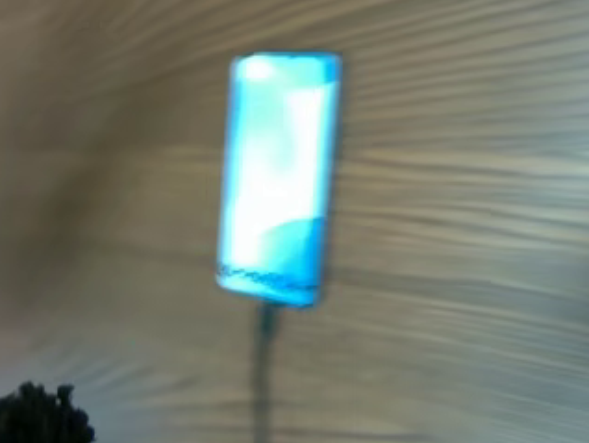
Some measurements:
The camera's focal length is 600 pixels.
**Depth reading at the phone?**
about 15.0 inches

**Longest visible extent of the phone?**
about 6.3 inches

